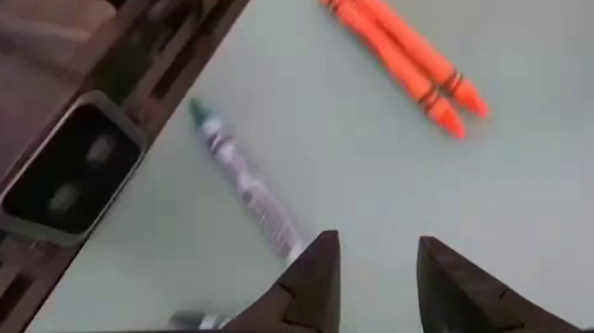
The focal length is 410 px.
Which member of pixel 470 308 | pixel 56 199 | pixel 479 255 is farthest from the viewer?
pixel 479 255

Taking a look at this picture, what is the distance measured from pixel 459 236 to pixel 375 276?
38mm

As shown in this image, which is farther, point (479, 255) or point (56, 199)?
point (479, 255)

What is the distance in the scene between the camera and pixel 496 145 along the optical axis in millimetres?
168

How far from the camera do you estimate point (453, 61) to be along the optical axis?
180mm

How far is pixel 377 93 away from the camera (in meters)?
0.175

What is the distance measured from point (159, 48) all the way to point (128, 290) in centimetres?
9.4

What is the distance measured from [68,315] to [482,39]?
201 millimetres

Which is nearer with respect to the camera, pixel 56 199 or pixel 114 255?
pixel 56 199

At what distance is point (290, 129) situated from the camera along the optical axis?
6.70 inches

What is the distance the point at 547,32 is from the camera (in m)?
0.184

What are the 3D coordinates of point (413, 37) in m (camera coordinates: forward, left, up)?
(0.176, -0.051, 0.056)

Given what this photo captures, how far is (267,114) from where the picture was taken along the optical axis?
0.565 feet

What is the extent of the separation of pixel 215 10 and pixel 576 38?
169 millimetres

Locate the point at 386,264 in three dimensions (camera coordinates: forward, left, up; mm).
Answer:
(154, -35, -38)

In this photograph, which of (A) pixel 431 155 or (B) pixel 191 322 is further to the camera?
(A) pixel 431 155

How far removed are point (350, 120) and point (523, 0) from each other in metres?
0.108

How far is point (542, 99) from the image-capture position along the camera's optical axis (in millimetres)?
174

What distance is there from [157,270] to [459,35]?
162mm

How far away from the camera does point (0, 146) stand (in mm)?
114

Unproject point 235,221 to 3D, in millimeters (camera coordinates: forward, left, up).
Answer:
(159, 23, -21)

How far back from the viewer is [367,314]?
14.9 cm

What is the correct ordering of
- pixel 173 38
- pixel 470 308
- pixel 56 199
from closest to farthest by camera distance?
pixel 470 308
pixel 56 199
pixel 173 38
